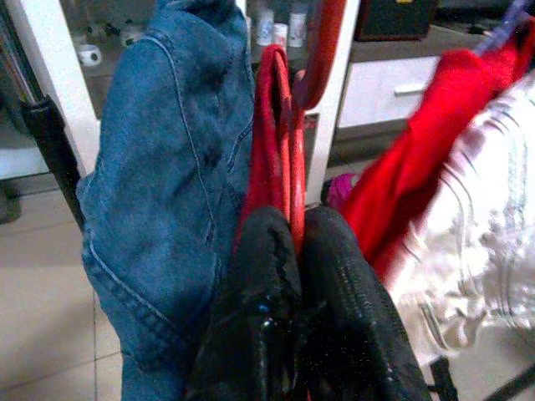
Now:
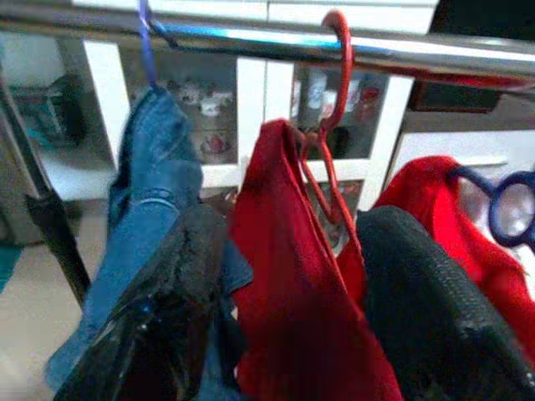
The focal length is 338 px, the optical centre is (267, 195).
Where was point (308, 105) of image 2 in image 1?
[258, 42]
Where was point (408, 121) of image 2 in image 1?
[354, 52]
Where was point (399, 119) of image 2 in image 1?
[346, 49]
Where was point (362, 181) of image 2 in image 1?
[317, 116]
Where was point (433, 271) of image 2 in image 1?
on the gripper
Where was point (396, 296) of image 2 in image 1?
on the gripper
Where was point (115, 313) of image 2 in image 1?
on the gripper
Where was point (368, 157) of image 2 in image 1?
hidden
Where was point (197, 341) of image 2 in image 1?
on the gripper
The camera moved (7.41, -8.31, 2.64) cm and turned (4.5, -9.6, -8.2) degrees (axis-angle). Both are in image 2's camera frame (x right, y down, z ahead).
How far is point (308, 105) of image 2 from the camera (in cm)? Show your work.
In image 1: (258, 42)
Lens distortion: small
With the camera's turn undone = (258, 42) rotated by (-4.5, 9.6, 8.2) degrees = (334, 75)
Disparity in y = 75 − 105 = -30 px
Pixels from centre = 75 − 195 = -120 px
Depth = (focal length × move down − pixels from centre × move ahead) ÷ disparity = (338 × (-8.31) − (-120) × 2.64) ÷ (-30) = (-2808.78 − (-316.8)) ÷ (-30) = -2491.98 ÷ (-30) = 83.1 cm
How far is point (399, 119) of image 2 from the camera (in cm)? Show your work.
In image 1: (346, 49)
Lens distortion: small
With the camera's turn undone = (346, 49) rotated by (-4.5, 9.6, 8.2) degrees = (424, 89)
Disparity in y = 89 − 119 = -30 px
Pixels from centre = 89 − 195 = -106 px
Depth = (focal length × move down − pixels from centre × move ahead) ÷ disparity = (338 × (-8.31) − (-106) × 2.64) ÷ (-30) = (-2808.78 − (-279.84)) ÷ (-30) = -2528.94 ÷ (-30) = 84.3 cm
